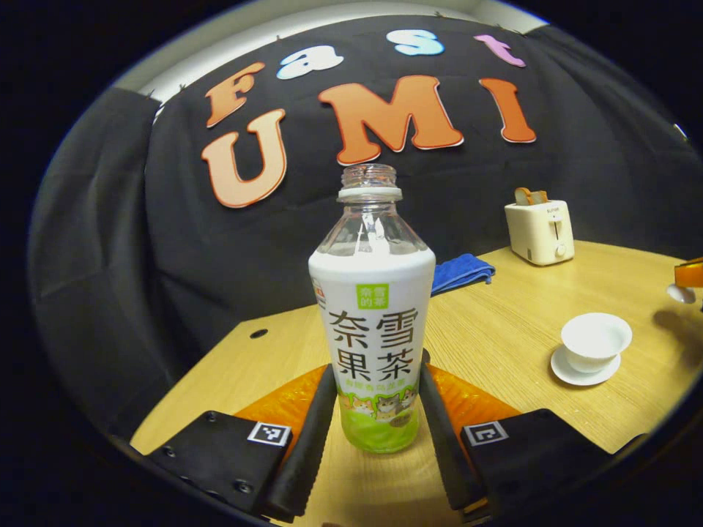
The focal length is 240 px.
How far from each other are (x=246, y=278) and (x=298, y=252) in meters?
0.23

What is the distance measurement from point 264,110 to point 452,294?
0.90 metres

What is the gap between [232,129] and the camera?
650mm

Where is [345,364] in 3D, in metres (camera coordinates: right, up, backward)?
(-0.004, -0.058, -0.109)

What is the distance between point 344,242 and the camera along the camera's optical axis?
0.10 m

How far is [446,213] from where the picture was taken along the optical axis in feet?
2.25

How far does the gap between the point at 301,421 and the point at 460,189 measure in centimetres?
77.2

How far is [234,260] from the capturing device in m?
0.76

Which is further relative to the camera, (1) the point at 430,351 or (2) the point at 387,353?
(1) the point at 430,351

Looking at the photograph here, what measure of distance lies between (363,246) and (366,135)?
2.256 ft

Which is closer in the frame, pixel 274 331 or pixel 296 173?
pixel 274 331

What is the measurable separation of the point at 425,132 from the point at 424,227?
1.157ft

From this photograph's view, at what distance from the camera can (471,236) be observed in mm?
704

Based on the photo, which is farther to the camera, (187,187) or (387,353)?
(187,187)

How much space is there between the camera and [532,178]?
24.54 inches

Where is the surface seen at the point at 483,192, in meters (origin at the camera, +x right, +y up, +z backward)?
(0.432, 0.272, -0.656)

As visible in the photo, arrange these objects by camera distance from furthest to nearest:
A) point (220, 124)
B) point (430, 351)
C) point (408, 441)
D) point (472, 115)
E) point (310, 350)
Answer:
point (220, 124) > point (472, 115) > point (310, 350) > point (430, 351) > point (408, 441)

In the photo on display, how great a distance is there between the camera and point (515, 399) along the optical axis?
160 millimetres

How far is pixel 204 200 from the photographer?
2.342 feet

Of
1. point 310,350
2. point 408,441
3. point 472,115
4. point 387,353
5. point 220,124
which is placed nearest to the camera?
point 387,353

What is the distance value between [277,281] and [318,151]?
0.50 metres

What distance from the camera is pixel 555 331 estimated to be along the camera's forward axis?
234 millimetres

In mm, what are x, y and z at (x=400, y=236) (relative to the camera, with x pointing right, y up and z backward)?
(21, 13, -98)
